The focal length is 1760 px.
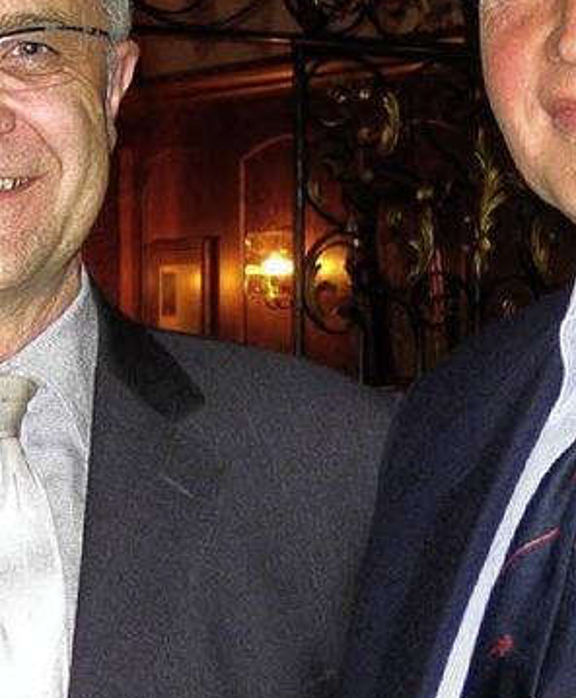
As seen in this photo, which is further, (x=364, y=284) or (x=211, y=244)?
(x=211, y=244)

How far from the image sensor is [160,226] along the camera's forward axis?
757 cm

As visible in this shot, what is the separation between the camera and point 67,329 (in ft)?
5.83

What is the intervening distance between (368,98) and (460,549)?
396cm

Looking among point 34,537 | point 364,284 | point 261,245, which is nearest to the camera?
point 34,537

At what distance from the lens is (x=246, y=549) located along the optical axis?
1727 millimetres

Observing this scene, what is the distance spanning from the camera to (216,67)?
24.9 feet

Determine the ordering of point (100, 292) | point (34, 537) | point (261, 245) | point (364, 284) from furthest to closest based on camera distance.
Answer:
point (261, 245) > point (364, 284) > point (100, 292) > point (34, 537)

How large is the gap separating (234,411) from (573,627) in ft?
2.01

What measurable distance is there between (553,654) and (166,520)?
498 millimetres

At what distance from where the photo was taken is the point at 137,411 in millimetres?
1758

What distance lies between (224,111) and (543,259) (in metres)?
2.55

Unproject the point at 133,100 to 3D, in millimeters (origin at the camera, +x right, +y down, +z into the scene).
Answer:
(-686, -1102, 7913)

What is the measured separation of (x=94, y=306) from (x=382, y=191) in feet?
12.1

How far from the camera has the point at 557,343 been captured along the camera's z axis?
64.3 inches

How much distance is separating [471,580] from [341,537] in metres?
0.31

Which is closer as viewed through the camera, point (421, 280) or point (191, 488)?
point (191, 488)

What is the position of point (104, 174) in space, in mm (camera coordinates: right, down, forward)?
(-182, -172, 1758)

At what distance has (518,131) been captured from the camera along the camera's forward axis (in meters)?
1.48

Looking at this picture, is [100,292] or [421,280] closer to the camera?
[100,292]

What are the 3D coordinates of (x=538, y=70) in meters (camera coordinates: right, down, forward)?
(0.20, -0.23, 1.45)

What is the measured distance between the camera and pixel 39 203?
1688 mm

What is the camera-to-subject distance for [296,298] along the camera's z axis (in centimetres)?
524
